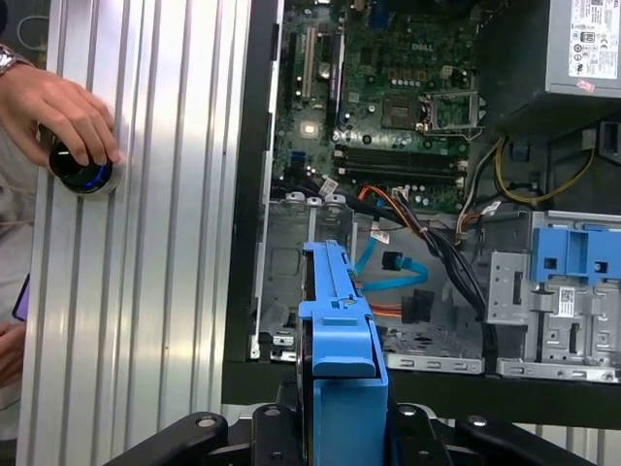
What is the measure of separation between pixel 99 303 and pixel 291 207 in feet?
1.015

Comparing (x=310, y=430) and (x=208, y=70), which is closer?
(x=310, y=430)

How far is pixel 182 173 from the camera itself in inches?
19.22

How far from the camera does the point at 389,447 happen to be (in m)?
0.110

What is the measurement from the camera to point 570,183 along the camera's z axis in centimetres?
40.9

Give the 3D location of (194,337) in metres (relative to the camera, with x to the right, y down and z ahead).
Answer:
(-0.143, 0.126, 0.484)

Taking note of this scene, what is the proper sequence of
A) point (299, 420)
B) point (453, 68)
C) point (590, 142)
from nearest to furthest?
point (299, 420)
point (590, 142)
point (453, 68)

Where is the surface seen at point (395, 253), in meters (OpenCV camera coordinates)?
(0.064, 0.012, 0.284)

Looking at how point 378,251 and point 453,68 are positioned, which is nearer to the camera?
point 378,251

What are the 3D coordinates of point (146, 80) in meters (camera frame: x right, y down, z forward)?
(-0.209, -0.202, 0.492)

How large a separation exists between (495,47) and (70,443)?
699 mm

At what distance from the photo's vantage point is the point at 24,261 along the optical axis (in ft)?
2.185

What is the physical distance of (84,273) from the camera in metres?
0.483

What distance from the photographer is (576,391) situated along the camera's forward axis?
1.021 feet

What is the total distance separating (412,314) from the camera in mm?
308

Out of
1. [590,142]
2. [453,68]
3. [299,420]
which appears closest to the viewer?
[299,420]

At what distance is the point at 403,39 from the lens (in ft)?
1.546

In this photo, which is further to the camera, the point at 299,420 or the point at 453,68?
the point at 453,68

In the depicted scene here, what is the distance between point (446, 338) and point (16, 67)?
58.0cm

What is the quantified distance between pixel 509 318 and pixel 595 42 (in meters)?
0.252

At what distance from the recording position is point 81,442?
47.8 centimetres

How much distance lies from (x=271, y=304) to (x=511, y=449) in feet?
1.270

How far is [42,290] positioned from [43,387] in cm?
12.2
